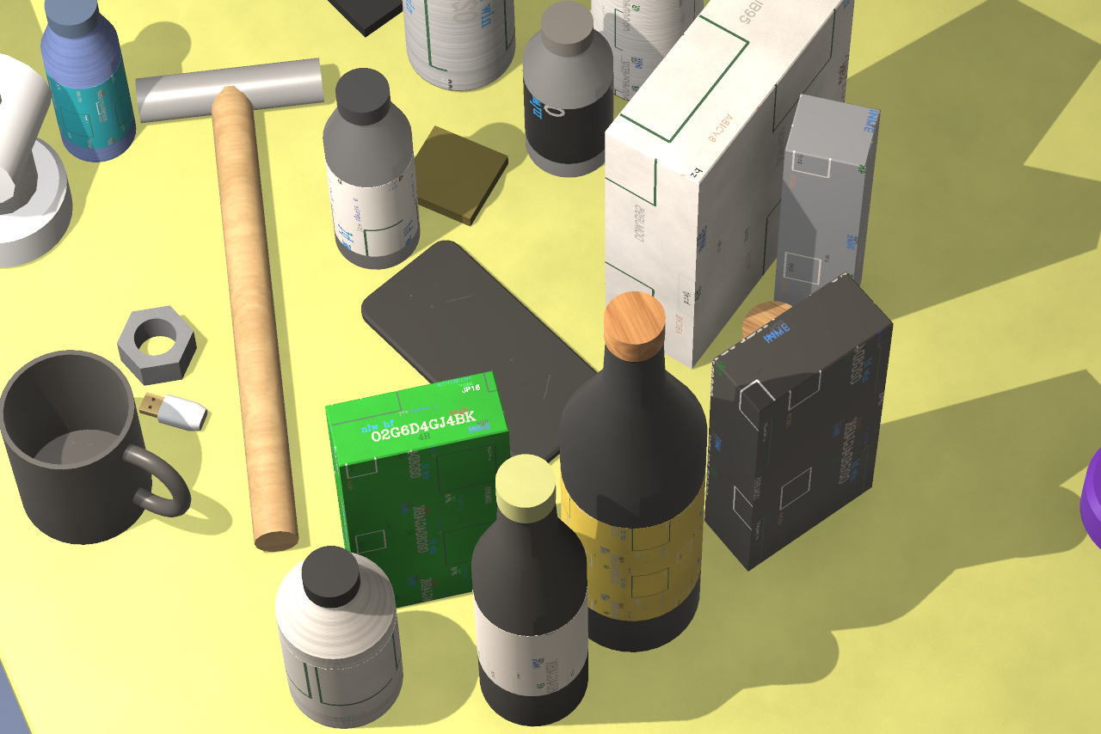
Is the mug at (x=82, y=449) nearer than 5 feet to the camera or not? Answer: No
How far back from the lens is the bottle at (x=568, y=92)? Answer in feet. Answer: Around 7.0 feet
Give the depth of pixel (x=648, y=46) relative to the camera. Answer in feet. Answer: Around 7.1 feet
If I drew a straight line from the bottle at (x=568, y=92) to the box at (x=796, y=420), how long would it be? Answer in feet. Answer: Around 0.9 feet
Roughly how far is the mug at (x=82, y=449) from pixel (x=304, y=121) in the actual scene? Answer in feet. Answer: Around 0.8 feet
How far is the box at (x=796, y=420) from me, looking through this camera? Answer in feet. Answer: Around 6.4 feet
